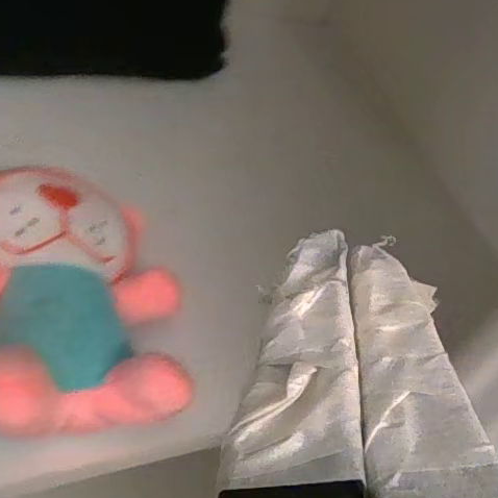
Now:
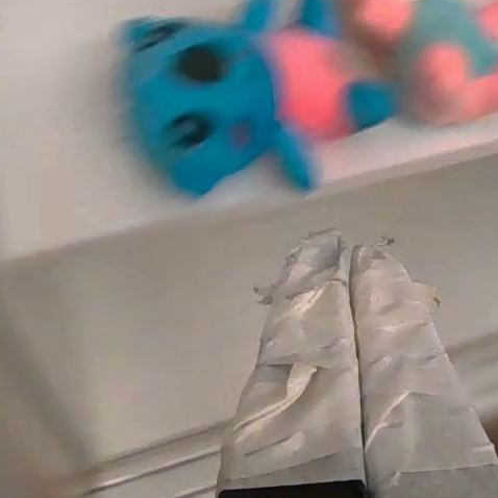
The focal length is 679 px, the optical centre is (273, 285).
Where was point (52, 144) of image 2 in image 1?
out of view
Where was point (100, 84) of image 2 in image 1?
out of view
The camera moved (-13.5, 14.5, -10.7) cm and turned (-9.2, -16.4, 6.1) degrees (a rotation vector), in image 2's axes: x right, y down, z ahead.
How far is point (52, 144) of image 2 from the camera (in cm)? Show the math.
In image 1: out of view, so can't triangulate
Estimated depth ~ 48.0 cm
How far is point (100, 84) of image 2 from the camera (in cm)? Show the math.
In image 1: out of view, so can't triangulate
Estimated depth ~ 51.6 cm
